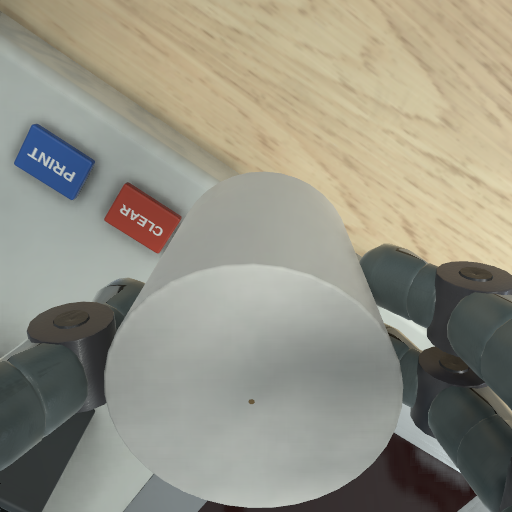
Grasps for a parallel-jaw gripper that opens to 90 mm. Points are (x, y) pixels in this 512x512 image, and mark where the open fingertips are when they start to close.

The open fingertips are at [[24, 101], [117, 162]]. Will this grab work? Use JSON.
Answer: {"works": false, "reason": "slips"}

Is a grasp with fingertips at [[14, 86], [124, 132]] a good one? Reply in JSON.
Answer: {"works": false, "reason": "misses"}

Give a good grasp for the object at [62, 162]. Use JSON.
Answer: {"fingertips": [[38, 198], [76, 123]]}

